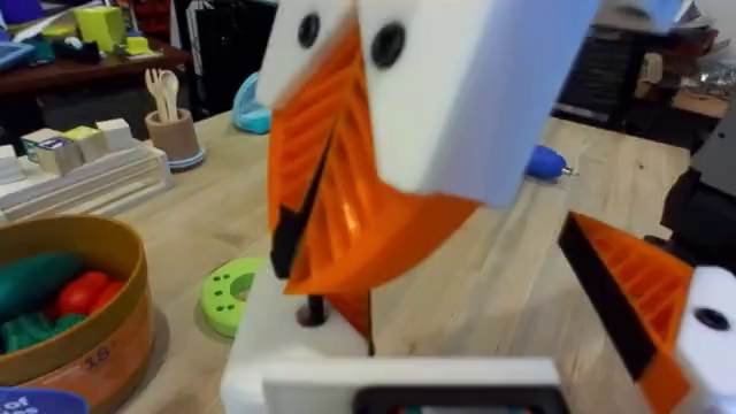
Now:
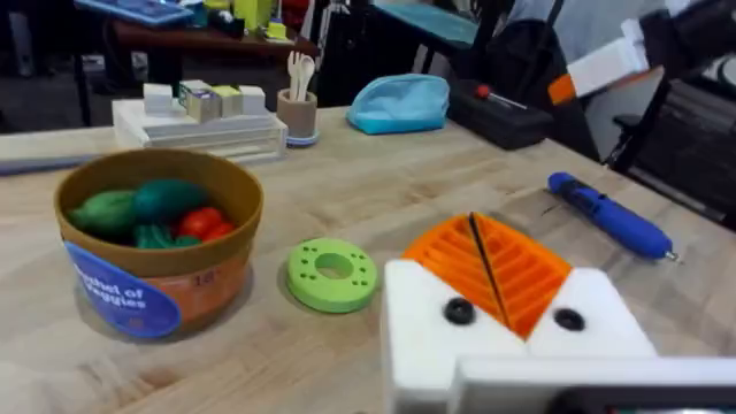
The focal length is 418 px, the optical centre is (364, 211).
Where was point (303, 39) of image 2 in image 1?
[171, 48]
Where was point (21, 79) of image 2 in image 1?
out of view
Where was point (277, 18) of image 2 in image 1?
[135, 32]
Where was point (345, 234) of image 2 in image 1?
[257, 247]
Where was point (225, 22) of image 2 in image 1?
[75, 49]
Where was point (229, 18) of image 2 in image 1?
[78, 45]
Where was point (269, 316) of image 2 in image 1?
[195, 363]
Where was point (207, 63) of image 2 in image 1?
[75, 96]
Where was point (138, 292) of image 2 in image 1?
[21, 400]
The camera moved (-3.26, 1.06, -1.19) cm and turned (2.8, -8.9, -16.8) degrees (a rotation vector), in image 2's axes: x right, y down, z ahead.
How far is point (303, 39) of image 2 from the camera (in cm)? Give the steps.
Same point in image 1: (171, 48)
Lens distortion: small
Corrected for the turn = (171, 48) rotated by (-2.8, 8.9, 16.8) degrees = (295, 42)
Disparity in x = 295 - 303 = -8 px, too small to triangulate
Depth by eye: about 161.2 cm
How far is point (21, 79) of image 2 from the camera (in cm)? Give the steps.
Same point in image 1: out of view, so can't triangulate
Depth by eye: about 250.3 cm
